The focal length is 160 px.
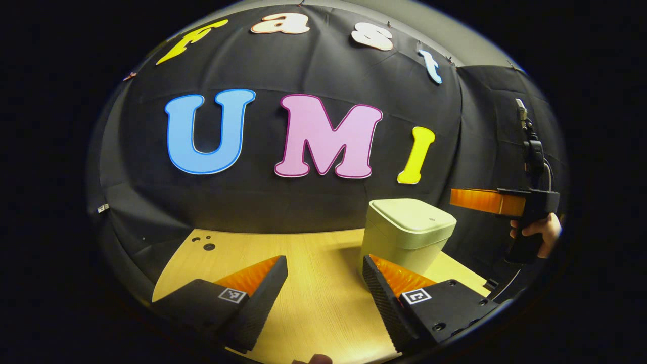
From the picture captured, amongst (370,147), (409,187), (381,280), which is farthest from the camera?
(409,187)

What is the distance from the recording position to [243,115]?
0.389 meters

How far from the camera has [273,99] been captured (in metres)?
0.401

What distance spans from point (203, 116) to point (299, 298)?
2.185 ft

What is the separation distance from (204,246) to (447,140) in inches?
50.31

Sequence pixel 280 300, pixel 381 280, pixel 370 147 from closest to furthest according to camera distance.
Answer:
pixel 381 280
pixel 280 300
pixel 370 147

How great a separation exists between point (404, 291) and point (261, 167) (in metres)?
0.500

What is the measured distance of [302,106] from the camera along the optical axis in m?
0.433

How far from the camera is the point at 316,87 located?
1.368ft

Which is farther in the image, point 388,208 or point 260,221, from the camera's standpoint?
point 260,221

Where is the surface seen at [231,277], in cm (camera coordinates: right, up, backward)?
(-6.9, -7.7, -8.9)

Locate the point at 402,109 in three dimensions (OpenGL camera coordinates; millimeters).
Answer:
(313, 349, -523)

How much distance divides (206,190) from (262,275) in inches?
19.97

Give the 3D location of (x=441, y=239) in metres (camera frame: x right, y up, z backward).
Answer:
(0.288, -0.147, -0.301)

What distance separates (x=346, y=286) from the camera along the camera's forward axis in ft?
1.330

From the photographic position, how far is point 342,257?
0.553 metres

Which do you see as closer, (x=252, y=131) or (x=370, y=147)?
(x=252, y=131)

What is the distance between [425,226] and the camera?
0.279 m

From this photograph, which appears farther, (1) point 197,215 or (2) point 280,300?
(1) point 197,215

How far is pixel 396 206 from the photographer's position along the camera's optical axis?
1.293 feet

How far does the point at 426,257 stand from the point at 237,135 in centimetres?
64.4

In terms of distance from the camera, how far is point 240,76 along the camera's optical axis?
33.0cm

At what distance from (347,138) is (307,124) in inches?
5.70
